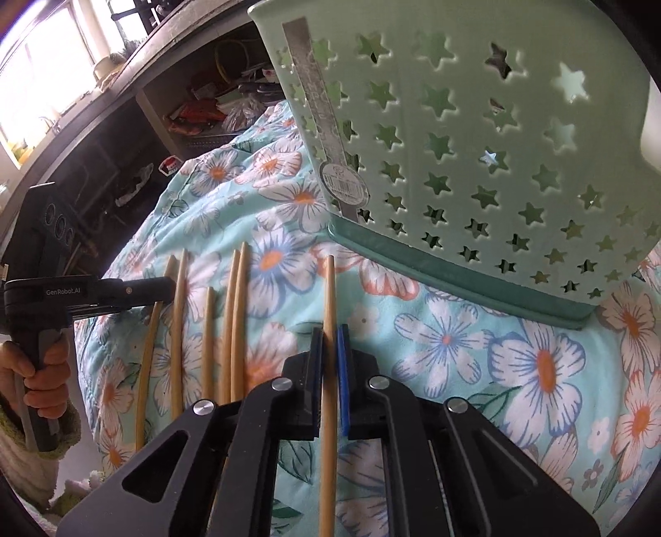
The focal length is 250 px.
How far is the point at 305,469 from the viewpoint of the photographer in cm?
9.4

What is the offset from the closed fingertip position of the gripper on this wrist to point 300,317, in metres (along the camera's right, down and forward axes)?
(-0.016, -0.013, 0.005)

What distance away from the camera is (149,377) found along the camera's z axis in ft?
0.45

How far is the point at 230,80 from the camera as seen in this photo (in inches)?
31.32

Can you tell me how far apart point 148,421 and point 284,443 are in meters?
0.10

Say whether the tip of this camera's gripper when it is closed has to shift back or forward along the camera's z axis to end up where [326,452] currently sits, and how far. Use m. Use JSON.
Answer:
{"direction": "back", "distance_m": 0.036}

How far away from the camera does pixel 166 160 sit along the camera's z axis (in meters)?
0.76

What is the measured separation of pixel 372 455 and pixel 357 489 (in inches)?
0.79

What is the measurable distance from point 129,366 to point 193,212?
0.497 ft

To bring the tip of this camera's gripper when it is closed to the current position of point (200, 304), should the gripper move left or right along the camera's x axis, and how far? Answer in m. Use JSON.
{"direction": "left", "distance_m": 0.088}

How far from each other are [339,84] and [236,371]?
0.14 meters

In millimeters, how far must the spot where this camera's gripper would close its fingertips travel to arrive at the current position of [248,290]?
61

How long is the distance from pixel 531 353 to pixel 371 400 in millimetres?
86

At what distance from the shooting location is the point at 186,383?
0.428 feet

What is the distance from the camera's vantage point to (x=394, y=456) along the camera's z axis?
0.159 ft

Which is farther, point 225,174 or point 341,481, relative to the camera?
point 225,174

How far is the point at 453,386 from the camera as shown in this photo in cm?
9.6

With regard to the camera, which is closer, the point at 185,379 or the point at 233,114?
the point at 185,379

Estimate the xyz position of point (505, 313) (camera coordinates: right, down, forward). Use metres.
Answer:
(0.089, 0.020, 0.104)

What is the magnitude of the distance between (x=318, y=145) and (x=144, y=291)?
0.515 feet

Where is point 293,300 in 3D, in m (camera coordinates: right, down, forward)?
(-0.019, 0.015, 0.141)

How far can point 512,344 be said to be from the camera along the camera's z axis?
95 mm

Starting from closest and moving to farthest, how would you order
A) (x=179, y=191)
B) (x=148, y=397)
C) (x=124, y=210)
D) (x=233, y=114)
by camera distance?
(x=148, y=397), (x=179, y=191), (x=233, y=114), (x=124, y=210)

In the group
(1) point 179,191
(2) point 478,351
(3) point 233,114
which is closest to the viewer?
(2) point 478,351

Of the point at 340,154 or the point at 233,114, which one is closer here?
the point at 340,154

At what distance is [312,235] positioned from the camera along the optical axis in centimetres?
16.1

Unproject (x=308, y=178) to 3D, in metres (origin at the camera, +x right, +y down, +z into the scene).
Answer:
(-0.015, -0.075, 0.192)
